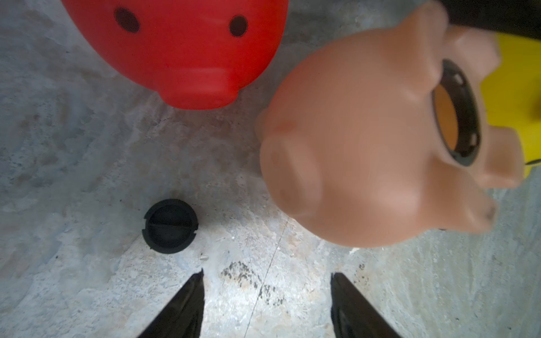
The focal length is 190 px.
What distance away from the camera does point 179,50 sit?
71mm

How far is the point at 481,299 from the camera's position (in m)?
0.216

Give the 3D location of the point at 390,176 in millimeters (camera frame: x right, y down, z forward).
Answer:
(48, 1, 73)

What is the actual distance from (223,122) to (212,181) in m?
0.044

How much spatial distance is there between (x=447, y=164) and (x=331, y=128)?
0.141 ft

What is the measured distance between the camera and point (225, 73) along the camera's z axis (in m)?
0.084

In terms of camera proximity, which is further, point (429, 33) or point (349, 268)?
point (349, 268)

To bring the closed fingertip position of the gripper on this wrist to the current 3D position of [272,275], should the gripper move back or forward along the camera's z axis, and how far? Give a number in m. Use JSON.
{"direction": "forward", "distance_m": 0.061}

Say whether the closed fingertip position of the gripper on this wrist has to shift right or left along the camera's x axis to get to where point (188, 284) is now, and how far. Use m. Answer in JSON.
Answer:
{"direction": "left", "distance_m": 0.034}

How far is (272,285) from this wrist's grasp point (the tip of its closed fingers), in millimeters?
72

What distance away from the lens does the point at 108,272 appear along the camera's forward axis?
0.130 m

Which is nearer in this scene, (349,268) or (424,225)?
(424,225)

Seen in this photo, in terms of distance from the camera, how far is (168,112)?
139 mm

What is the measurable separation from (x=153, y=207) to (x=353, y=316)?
0.421 feet

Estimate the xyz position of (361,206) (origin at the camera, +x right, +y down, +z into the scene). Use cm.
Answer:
(3.9, 1.3, 7.9)

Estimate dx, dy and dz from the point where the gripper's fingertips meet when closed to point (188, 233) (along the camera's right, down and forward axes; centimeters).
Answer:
(-5.6, -0.9, 4.1)

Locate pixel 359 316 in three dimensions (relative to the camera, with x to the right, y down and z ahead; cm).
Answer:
(3.3, 4.7, 6.6)

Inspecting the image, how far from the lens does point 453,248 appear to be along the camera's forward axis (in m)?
0.206

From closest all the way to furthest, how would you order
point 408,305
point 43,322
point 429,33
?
point 429,33
point 43,322
point 408,305

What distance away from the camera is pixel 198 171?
0.471ft

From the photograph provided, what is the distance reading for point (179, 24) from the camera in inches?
2.54

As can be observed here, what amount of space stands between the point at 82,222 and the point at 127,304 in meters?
0.062

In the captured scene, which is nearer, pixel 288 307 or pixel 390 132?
pixel 390 132

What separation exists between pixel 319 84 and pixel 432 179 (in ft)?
0.182

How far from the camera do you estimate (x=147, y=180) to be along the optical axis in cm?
13.6

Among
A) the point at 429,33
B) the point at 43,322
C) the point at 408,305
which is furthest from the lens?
the point at 408,305

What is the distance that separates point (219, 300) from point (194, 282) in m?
0.078
